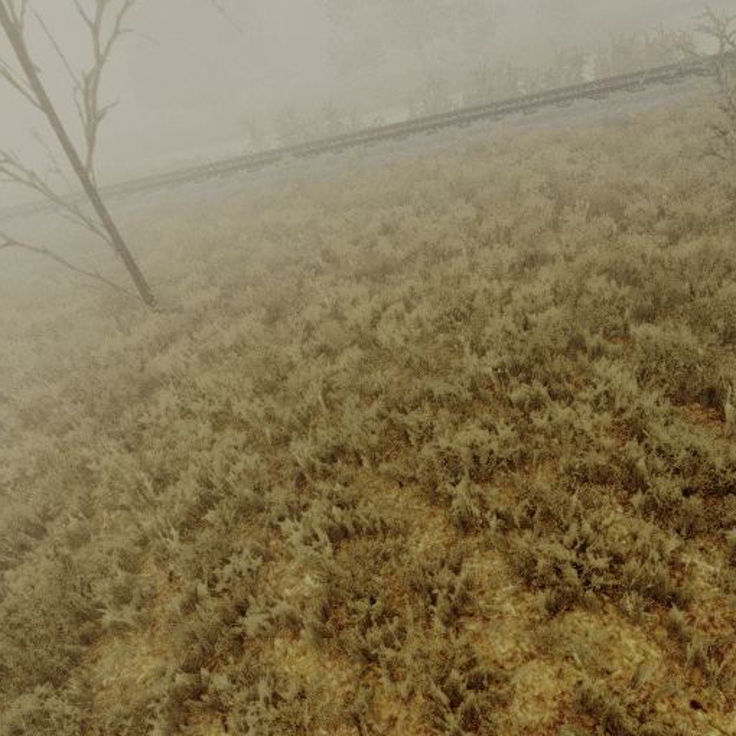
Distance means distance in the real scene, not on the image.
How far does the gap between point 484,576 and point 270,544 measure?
1.94 meters

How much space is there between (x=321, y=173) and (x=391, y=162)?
2.19m

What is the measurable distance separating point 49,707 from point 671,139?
13224 mm

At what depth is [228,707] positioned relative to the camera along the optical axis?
3180 millimetres

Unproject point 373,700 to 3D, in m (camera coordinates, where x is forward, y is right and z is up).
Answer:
(2.97, 0.04, -2.21)

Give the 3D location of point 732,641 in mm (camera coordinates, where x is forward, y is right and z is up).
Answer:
(2491, 2152, -1613)

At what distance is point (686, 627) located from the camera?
2662 millimetres

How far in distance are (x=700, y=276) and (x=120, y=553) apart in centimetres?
718

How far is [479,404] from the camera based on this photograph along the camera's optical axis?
5.05m

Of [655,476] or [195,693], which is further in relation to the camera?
[655,476]

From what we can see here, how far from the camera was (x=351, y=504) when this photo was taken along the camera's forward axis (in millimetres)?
4179

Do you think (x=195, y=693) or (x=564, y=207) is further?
(x=564, y=207)

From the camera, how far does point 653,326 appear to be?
5032 mm

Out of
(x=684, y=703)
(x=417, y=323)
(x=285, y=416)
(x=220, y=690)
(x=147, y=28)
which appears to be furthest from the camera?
(x=147, y=28)

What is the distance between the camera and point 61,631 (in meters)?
3.70

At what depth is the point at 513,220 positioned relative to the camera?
25.7 feet

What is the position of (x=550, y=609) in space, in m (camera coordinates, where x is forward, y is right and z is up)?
(3.07, 1.28, -1.70)

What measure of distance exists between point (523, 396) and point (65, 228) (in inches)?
658

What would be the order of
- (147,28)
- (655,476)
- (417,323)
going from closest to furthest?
(655,476) → (417,323) → (147,28)

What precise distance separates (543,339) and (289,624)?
361 cm

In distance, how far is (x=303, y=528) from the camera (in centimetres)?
399

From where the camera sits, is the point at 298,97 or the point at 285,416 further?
the point at 298,97
